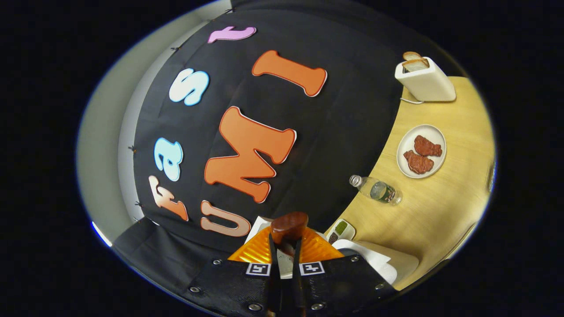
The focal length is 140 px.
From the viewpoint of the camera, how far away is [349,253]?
276mm

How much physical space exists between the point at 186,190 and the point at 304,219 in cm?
74.7

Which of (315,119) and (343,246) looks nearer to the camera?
(343,246)

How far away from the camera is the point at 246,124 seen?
50.6 cm

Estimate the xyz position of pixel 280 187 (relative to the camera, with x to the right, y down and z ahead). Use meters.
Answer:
(-0.010, 0.123, 0.588)

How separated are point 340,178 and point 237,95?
22.66 inches

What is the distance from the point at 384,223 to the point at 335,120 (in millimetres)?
476

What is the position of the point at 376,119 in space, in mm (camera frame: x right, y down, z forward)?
(395, -202, 478)

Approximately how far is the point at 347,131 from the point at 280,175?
335 mm

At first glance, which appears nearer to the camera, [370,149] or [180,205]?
[370,149]

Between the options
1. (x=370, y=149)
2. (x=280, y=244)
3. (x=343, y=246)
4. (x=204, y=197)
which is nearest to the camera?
(x=280, y=244)

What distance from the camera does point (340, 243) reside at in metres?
0.334

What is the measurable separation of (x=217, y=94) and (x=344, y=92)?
507 mm

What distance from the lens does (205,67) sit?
42.8 centimetres

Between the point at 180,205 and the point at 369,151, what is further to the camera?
the point at 180,205

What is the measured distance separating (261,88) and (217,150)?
33.2cm

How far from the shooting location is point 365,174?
55.9 cm

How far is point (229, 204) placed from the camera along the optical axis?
2.070ft

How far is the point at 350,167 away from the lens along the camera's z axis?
550 mm

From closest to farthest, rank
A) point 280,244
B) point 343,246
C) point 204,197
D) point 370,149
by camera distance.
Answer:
point 280,244, point 343,246, point 370,149, point 204,197

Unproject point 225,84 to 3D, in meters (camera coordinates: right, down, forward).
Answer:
(-0.230, -0.354, 0.456)

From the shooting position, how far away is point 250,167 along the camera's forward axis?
22.08 inches

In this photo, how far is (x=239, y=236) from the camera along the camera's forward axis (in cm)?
71.8
